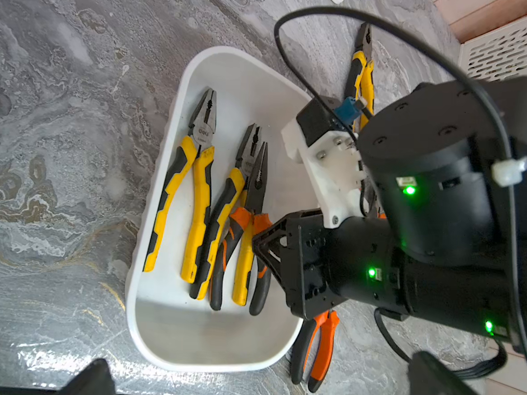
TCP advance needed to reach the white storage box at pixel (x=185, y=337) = 12.0 centimeters.
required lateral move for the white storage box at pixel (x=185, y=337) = Left.
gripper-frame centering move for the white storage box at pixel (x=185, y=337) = Left: 6.5 centimeters and down: 13.4 centimeters.
